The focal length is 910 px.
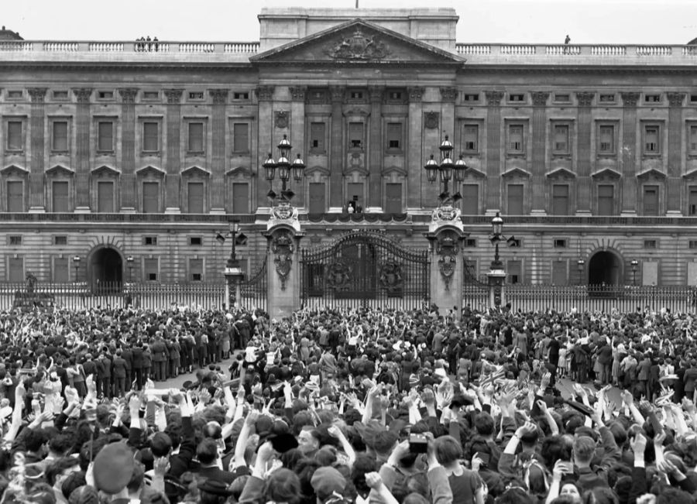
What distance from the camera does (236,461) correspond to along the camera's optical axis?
8.99m

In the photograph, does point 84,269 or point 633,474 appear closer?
point 633,474

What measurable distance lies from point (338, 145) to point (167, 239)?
13.4 m

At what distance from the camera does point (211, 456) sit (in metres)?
8.66

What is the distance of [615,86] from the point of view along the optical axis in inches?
2458

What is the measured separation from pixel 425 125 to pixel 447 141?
23.0 m

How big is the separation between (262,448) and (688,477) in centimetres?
390

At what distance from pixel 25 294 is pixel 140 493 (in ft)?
127

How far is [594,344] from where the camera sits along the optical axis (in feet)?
86.1

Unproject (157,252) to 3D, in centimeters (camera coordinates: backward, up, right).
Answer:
(-6278, 0, -1319)

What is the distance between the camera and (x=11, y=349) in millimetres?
20688

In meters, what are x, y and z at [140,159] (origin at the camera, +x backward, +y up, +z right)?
(-63.22, 6.41, -14.46)

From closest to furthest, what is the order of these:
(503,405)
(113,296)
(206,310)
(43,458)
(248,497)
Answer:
1. (248,497)
2. (43,458)
3. (503,405)
4. (206,310)
5. (113,296)

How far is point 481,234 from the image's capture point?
6206cm

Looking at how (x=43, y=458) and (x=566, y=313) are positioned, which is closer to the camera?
(x=43, y=458)

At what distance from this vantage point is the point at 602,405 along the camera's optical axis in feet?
38.4

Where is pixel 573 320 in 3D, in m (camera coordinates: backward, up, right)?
(-31.42, -2.36, 7.78)

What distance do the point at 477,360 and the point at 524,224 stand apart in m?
42.3

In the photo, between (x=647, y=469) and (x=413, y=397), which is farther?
(x=413, y=397)

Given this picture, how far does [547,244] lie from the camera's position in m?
62.4

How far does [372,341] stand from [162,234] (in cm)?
4207

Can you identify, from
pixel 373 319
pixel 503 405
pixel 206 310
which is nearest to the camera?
pixel 503 405

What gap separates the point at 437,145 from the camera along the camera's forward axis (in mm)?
61562
